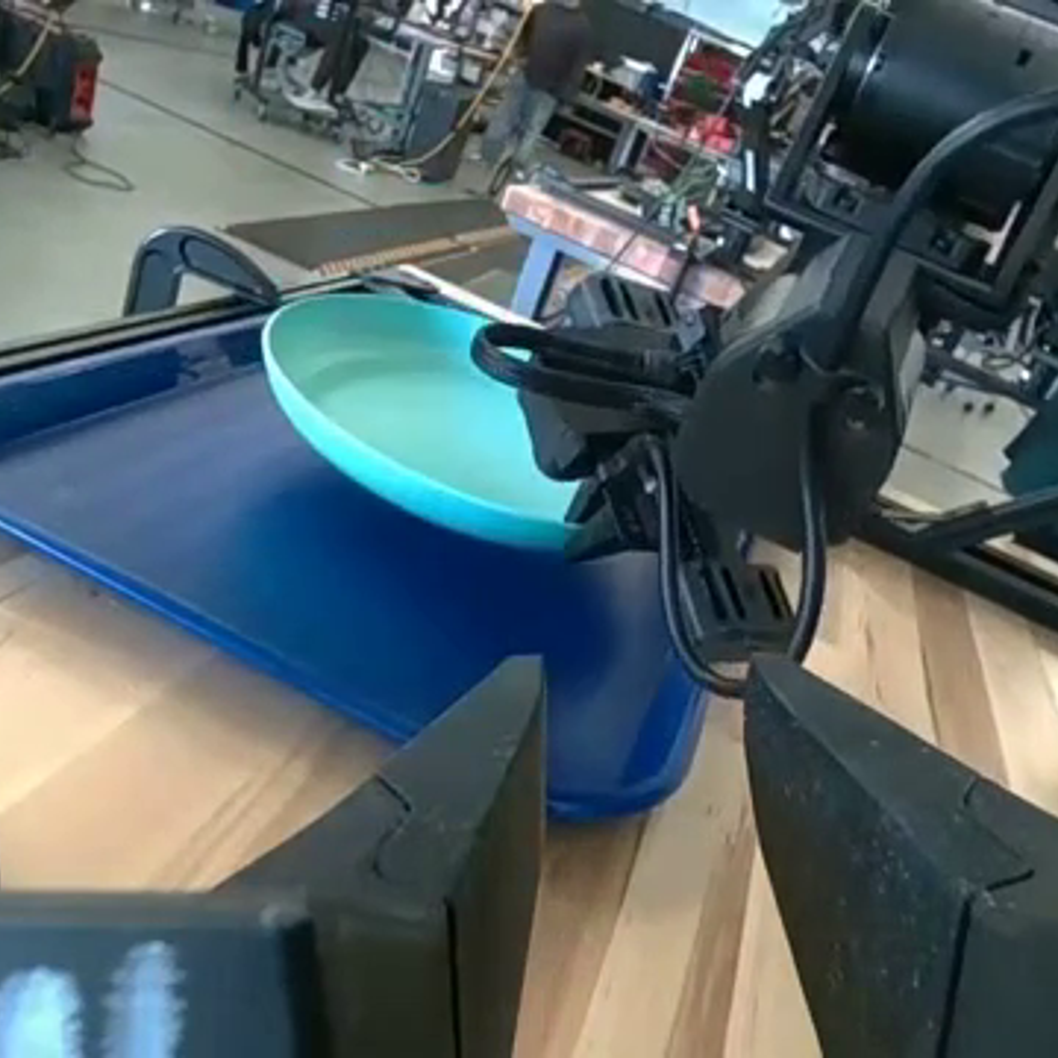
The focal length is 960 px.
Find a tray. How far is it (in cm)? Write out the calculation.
Pixel: (124, 454)
Edge pixels: (36, 373), (698, 730)
Size in pixels = √((698 - 36)² + (730 - 373)²) = 752 px
Actual size ≈ 35.5 cm
Depth = focal length · actual size / size in pixels = 960 · 35.5 / 752 = 45.3 cm
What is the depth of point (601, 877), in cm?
34.0
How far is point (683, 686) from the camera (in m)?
0.439
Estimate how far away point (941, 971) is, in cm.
6.3
